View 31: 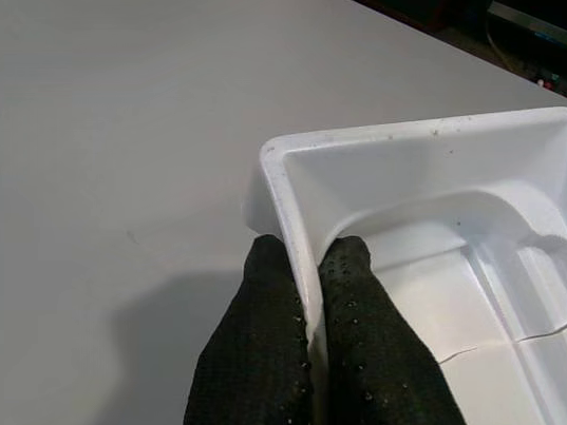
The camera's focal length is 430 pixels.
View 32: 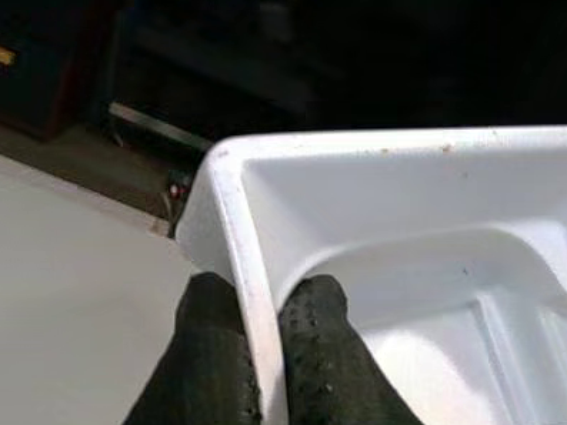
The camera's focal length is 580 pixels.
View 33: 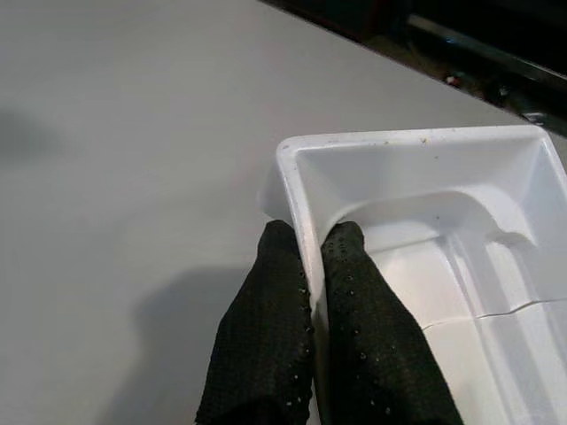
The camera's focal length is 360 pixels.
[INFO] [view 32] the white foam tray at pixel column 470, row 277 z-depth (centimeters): 13.0
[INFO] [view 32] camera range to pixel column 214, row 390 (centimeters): 6.2
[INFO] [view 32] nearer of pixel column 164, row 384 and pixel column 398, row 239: pixel column 164, row 384
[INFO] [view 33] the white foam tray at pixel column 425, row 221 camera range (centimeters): 12.9
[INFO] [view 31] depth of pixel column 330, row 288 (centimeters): 7.5
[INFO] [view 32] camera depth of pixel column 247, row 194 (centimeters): 8.8
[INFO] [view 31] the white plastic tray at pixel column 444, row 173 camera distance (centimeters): 10.9
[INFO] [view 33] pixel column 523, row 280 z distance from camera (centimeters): 12.2
